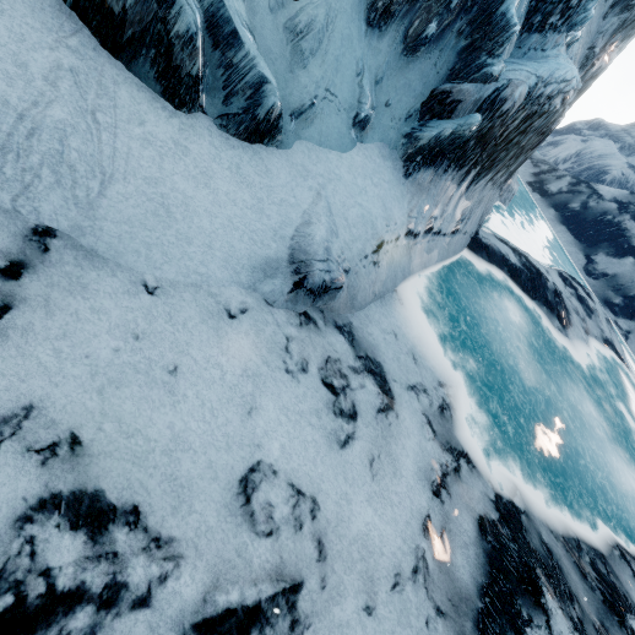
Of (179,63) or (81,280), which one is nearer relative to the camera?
(81,280)

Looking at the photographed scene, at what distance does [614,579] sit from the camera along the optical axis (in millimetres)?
10222

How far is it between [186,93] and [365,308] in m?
5.55

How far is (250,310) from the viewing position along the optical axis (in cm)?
636

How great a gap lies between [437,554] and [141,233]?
270 inches

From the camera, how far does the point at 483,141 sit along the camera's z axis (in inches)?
429

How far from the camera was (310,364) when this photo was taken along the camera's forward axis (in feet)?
21.8

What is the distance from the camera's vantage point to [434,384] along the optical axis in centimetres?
950

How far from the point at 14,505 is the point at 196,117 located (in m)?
5.65

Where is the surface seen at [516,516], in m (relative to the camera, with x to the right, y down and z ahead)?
(4.41, 4.36, 8.87)

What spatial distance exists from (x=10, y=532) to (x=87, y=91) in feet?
17.1

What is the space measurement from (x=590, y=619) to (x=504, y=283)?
12.0m

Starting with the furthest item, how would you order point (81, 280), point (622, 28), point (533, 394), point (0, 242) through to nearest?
1. point (622, 28)
2. point (533, 394)
3. point (81, 280)
4. point (0, 242)

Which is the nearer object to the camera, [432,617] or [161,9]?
[161,9]

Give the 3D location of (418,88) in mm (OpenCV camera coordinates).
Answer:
(2551, -5772, 9437)

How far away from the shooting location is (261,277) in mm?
6737

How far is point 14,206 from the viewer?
15.1 ft

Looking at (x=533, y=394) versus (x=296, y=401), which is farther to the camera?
(x=533, y=394)

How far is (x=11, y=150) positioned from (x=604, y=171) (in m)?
68.8

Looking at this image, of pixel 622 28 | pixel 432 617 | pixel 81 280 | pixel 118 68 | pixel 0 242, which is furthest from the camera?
pixel 622 28

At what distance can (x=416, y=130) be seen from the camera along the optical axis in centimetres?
965

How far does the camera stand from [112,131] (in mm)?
5394

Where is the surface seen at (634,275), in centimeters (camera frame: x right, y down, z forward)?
(2445, -333, 2945)
